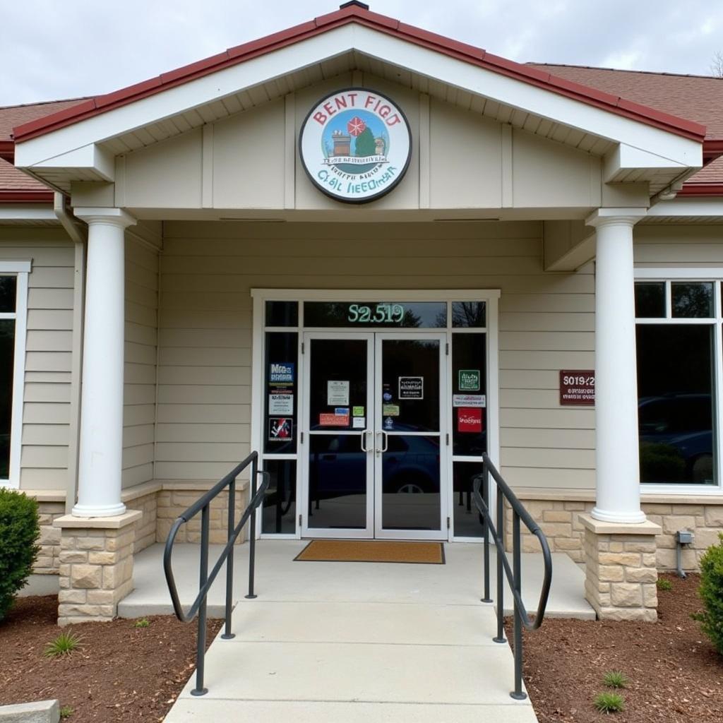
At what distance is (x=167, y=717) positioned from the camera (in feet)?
10.5

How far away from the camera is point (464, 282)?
21.8 feet

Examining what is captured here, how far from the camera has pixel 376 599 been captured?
477 cm

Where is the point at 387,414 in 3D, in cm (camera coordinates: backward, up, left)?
(-660, -57, -28)

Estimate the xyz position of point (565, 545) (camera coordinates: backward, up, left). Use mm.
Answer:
(-6199, -1839, -2036)

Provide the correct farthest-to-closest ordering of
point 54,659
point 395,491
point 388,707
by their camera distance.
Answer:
point 395,491, point 54,659, point 388,707

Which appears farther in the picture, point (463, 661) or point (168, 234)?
point (168, 234)

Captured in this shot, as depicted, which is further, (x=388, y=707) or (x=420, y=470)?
(x=420, y=470)

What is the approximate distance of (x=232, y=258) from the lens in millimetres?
6750

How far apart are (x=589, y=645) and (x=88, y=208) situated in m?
4.82

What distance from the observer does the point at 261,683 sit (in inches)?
138

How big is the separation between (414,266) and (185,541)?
376 cm

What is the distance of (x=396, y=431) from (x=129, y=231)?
332cm

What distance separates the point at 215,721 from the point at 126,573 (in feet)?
6.50

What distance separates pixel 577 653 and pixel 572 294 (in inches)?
148

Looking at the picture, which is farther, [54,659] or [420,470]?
[420,470]

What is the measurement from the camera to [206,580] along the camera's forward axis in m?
3.54

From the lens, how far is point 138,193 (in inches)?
190

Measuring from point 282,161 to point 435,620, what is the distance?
3592mm

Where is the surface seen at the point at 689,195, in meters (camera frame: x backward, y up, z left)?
(-5.61, 1.51, -2.97)

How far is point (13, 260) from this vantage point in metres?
6.16

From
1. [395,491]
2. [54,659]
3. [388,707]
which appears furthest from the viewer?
[395,491]

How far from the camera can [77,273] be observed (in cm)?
560
